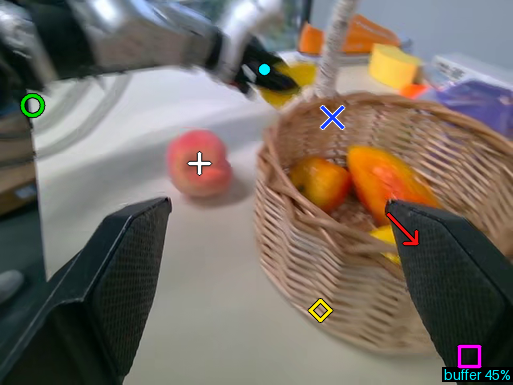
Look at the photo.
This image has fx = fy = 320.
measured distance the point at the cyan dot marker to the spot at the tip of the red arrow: 31.7 centimetres
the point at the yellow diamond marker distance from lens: 21.8 centimetres
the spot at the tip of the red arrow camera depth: 8.5 centimetres
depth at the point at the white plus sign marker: 29.5 centimetres
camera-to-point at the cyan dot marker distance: 36.0 centimetres
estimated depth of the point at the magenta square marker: 6.4 centimetres
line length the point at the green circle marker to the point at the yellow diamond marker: 48.9 centimetres
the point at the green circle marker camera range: 45.9 centimetres
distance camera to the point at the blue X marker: 30.4 centimetres
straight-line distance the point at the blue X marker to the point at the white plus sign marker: 13.4 centimetres
